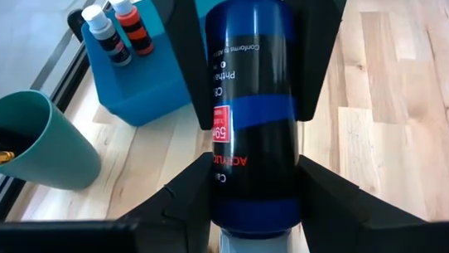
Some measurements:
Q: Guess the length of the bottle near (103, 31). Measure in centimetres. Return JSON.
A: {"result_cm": 10.2}
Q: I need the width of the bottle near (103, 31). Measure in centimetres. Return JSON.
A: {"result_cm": 3.0}
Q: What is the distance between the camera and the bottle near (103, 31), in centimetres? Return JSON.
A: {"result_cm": 38.5}
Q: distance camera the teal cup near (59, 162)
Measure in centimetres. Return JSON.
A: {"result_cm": 27.8}
